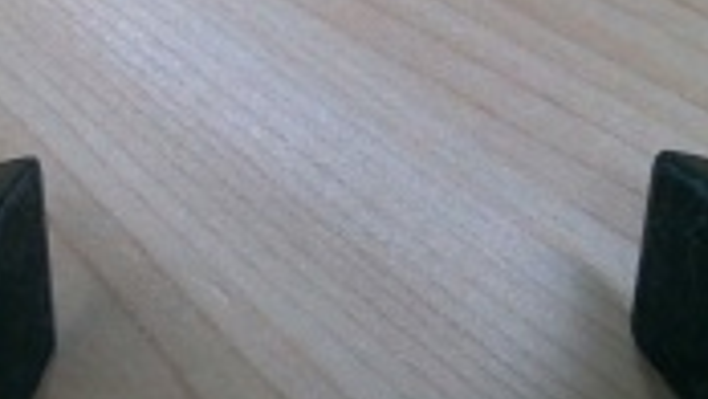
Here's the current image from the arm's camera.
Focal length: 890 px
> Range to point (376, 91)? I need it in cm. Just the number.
12.4
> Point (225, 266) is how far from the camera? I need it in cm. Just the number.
11.0
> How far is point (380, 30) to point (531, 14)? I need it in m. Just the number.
0.023
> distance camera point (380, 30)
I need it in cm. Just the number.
12.9
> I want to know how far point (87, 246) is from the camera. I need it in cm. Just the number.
11.0
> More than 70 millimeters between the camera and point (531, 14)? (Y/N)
Y.
